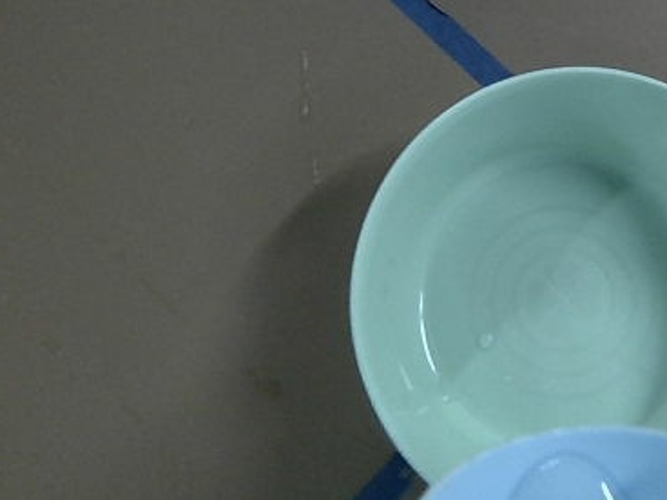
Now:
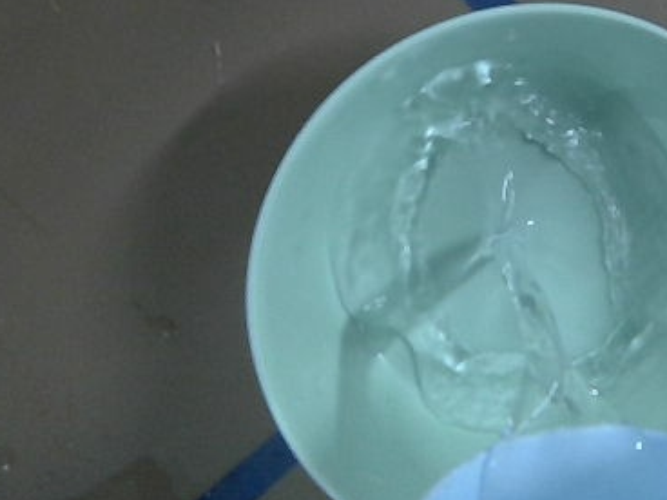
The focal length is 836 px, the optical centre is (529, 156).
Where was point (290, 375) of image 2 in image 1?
[386, 388]
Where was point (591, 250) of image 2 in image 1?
[629, 294]
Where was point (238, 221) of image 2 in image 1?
[332, 293]
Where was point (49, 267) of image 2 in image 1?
[178, 343]
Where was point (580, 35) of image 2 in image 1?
[595, 96]
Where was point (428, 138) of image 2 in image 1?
[484, 206]
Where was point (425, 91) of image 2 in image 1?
[478, 163]
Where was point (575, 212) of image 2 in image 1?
[611, 262]
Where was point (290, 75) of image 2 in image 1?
[370, 172]
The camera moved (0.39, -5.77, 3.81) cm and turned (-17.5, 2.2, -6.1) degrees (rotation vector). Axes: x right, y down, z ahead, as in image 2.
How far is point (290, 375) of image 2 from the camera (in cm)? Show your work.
In image 1: (386, 388)
Lens distortion: small
With the camera's turn undone = (386, 388) rotated by (17.5, -2.2, 6.1) degrees = (348, 111)
Shift in y = 111 − 375 = -264 px
Pixels from centre = 111 − 156 = -45 px
Depth = (focal length × move down − pixels from centre × move ahead) / shift = (836 × (-5.77) − (-45) × 3.81) / (-264) = (-4823.72 − (-171.45)) / (-264) = -4652.27 / (-264) = 17.6 cm
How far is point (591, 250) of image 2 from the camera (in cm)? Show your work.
In image 1: (629, 294)
Lens distortion: small
With the camera's turn undone = (629, 294) rotated by (17.5, -2.2, 6.1) degrees = (594, 45)
Shift in y = 45 − 250 = -205 px
Pixels from centre = 45 − 156 = -111 px
Depth = (focal length × move down − pixels from centre × move ahead) / shift = (836 × (-5.77) − (-111) × 3.81) / (-205) = (-4823.72 − (-422.91)) / (-205) = -4400.81 / (-205) = 21.5 cm
